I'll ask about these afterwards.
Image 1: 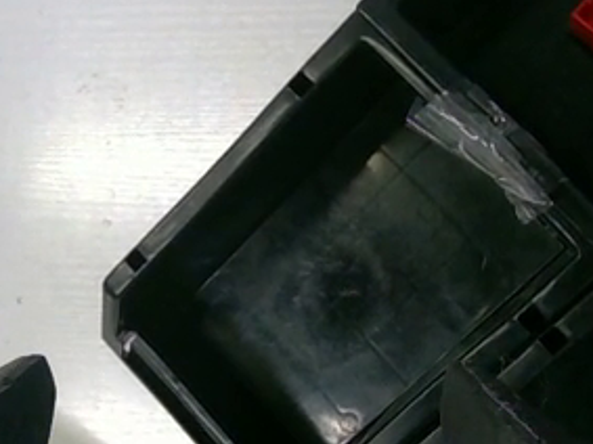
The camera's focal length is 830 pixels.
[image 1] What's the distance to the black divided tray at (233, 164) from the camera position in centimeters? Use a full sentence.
The black divided tray at (233, 164) lies at roughly 29.4 centimetres from the camera.
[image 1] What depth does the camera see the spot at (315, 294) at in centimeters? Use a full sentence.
The photo places the spot at (315, 294) at a depth of 36.5 centimetres.
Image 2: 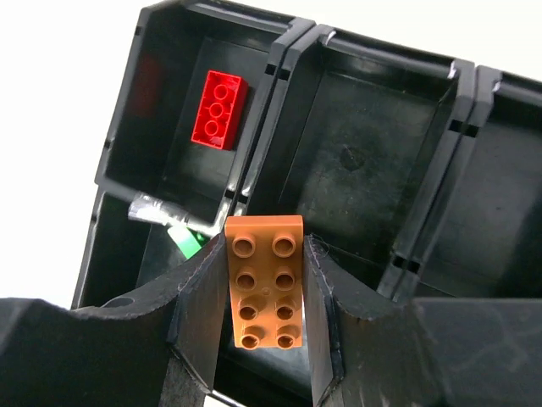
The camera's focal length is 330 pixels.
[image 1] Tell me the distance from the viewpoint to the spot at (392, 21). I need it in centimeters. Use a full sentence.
From the lens, the spot at (392, 21) is about 27.1 centimetres away.
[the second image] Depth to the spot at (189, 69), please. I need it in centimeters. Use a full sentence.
The range from the camera to the spot at (189, 69) is 31.1 centimetres.
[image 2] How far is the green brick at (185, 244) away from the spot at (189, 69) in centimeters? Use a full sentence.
The spot at (189, 69) lies at a distance from the green brick at (185, 244) of about 16.3 centimetres.
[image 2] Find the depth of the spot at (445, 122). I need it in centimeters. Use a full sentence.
The camera is separated from the spot at (445, 122) by 20.4 centimetres.
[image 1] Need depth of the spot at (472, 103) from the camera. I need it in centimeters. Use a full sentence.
From where the picture was taken, the spot at (472, 103) is about 26.2 centimetres away.
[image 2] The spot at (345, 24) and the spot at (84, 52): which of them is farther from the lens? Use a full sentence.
In terms of distance to the camera, between the spot at (345, 24) and the spot at (84, 52) the larger belongs to the spot at (84, 52).
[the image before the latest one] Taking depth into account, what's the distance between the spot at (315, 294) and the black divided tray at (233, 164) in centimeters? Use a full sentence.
The black divided tray at (233, 164) lies at a distance from the spot at (315, 294) of about 9.3 centimetres.
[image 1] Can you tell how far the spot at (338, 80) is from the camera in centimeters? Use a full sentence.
The distance from the camera to the spot at (338, 80) is 29.4 centimetres.
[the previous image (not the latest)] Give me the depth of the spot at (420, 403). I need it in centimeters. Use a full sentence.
The photo places the spot at (420, 403) at a depth of 27.5 centimetres.
